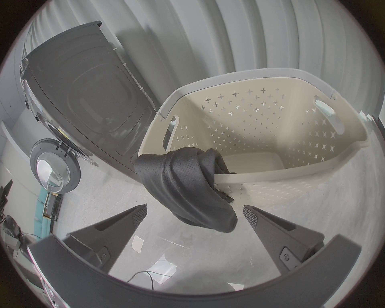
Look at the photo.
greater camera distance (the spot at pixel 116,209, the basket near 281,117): spot at pixel 116,209
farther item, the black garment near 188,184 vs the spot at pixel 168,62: spot at pixel 168,62
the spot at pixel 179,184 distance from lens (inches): 4.0
